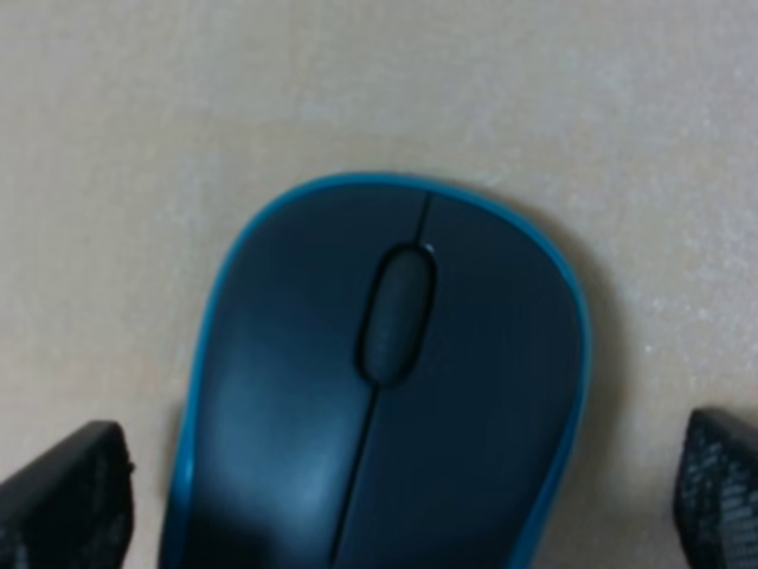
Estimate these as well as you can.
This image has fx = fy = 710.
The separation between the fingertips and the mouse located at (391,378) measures 2.2 cm.
